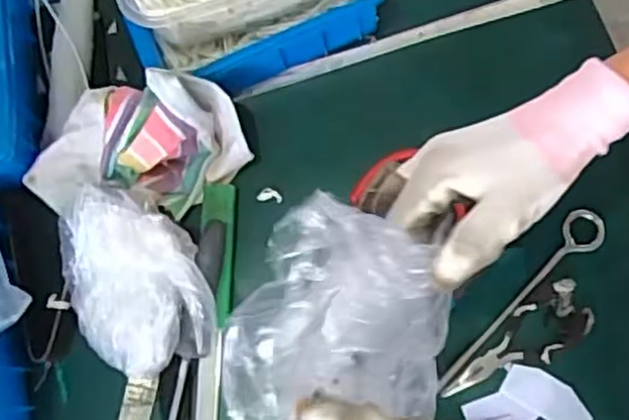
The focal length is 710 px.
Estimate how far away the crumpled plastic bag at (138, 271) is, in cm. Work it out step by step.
Opposite edges: (128, 193), (128, 379)
True size ≈ 14.1 cm
Size in the image = 379 - 193 = 186 px
Depth = focal length · true size / size in the image = 710 · 14.1 / 186 = 53.8 cm
